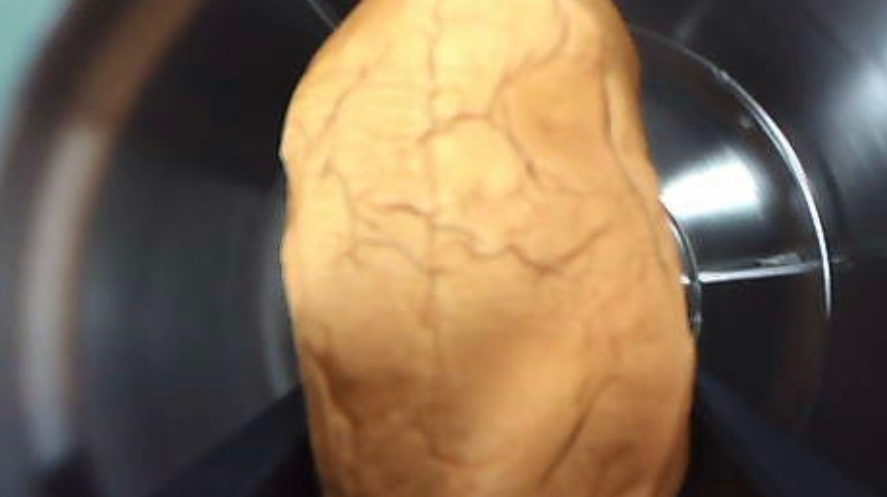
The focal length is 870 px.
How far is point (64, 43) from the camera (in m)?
0.115
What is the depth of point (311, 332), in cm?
9.6
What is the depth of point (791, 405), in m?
0.170
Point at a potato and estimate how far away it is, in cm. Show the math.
Pixel: (479, 284)
Edge pixels: (292, 323), (680, 257)
Span in the image = √((680 - 292)² + (323 - 257)²) = 394 px
True span ≈ 4.7 cm
Depth = focal length × true span / span in the image = 870 × 4.7 / 394 = 10.4 cm
